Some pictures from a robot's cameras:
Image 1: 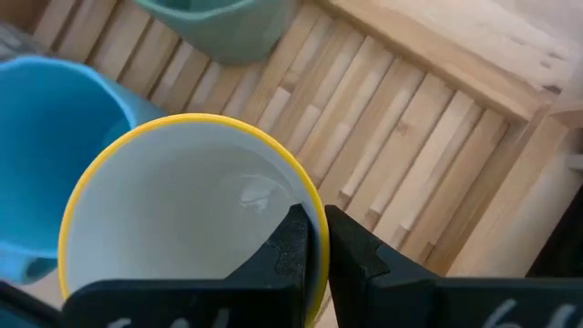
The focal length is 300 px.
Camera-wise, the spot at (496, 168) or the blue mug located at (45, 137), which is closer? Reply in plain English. Depth-wise, of the spot at (496, 168) and the blue mug located at (45, 137), the nearer is the blue mug located at (45, 137).
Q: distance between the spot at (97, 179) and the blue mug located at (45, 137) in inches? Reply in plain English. The actual distance between the spot at (97, 179) and the blue mug located at (45, 137) is close to 4.4 in.
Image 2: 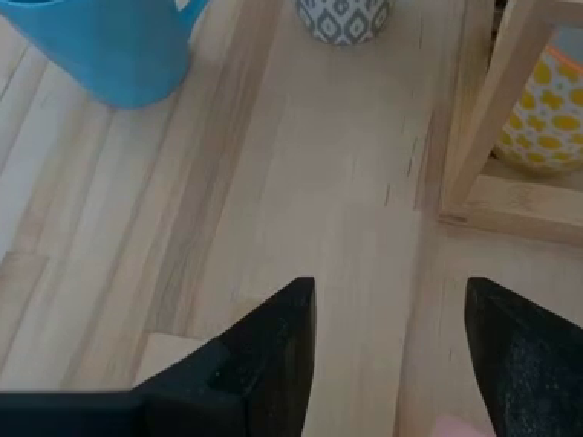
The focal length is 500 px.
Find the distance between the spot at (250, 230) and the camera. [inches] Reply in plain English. The spot at (250, 230) is at a depth of 11.3 in.
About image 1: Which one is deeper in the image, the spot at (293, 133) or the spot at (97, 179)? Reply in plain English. Ranking the spot at (97, 179) and the spot at (293, 133) by depth, the farther comes out as the spot at (293, 133).
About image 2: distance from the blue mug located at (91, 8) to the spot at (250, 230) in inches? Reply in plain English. The distance separating the blue mug located at (91, 8) and the spot at (250, 230) is roughly 5.3 in.
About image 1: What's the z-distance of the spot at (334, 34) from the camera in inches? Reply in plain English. The spot at (334, 34) has a depth from the camera of 8.8 in.
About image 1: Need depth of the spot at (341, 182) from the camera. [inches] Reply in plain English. The camera is separated from the spot at (341, 182) by 9.1 in.
